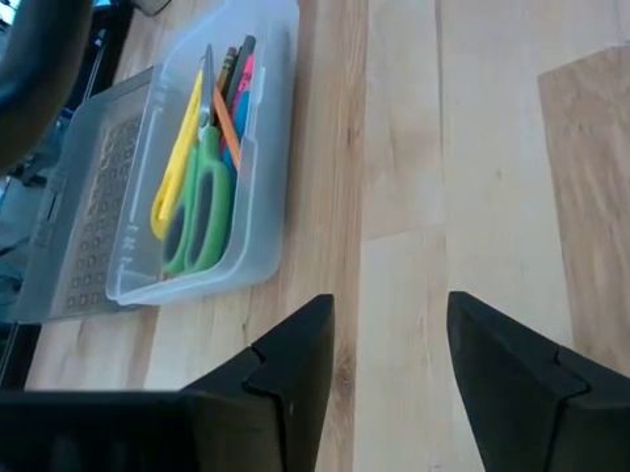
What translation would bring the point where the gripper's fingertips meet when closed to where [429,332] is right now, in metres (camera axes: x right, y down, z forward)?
(0.025, 0.018, 0.056)

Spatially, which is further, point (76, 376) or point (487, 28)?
point (76, 376)

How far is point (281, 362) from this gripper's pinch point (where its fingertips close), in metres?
0.046

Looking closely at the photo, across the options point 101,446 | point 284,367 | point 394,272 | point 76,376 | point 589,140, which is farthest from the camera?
point 76,376

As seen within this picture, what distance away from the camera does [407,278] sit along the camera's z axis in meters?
0.179

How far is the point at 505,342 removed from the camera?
0.073 metres

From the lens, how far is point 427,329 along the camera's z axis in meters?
0.166

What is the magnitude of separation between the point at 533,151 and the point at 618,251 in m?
0.050

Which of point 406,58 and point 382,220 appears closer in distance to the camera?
point 382,220

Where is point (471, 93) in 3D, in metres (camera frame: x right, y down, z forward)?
(0.071, -0.064, 0.186)

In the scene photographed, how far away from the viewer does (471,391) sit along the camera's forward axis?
0.086 metres

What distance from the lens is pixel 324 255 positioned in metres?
0.217

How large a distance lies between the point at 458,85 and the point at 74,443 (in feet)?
0.647

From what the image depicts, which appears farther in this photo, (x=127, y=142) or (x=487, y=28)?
(x=127, y=142)

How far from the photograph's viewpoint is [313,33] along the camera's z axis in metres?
0.288

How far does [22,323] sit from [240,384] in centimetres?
46.2

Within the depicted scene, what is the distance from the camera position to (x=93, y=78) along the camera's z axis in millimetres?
565

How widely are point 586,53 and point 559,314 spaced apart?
0.102 meters

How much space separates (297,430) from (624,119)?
0.149m

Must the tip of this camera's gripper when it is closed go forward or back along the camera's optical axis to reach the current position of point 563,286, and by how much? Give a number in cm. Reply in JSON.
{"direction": "forward", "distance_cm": 2.8}

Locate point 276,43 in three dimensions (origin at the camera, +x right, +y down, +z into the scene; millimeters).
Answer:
(-25, -127, 284)

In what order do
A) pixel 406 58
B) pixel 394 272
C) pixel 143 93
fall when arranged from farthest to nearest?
pixel 143 93
pixel 406 58
pixel 394 272

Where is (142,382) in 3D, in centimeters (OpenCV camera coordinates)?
(-11.6, 9.9, 29.8)

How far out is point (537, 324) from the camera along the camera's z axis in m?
0.138

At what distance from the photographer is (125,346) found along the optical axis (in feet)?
1.078

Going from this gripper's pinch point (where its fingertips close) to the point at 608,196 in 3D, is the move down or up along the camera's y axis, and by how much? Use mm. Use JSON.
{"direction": "up", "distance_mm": 34}
